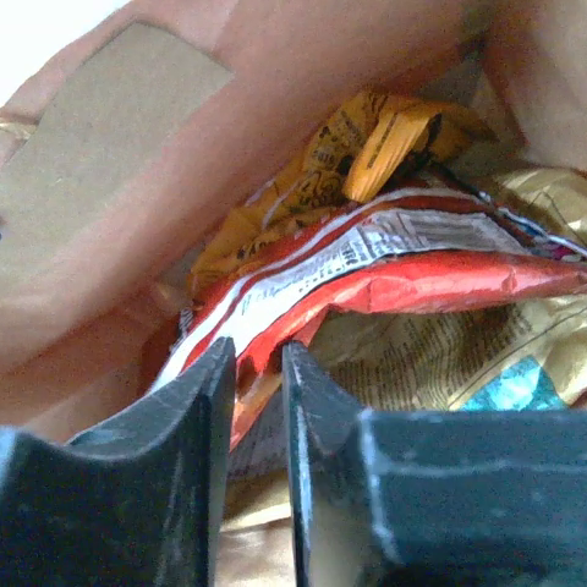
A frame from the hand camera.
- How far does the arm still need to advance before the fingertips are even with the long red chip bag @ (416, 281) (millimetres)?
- Approximately 12 mm.
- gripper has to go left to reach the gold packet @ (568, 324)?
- Nope
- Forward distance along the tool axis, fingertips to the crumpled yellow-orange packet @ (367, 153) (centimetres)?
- Still 11.5 cm.
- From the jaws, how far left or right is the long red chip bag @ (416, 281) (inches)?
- Estimate: 1.8 in to the right.
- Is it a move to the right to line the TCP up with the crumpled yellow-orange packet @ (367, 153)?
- Yep
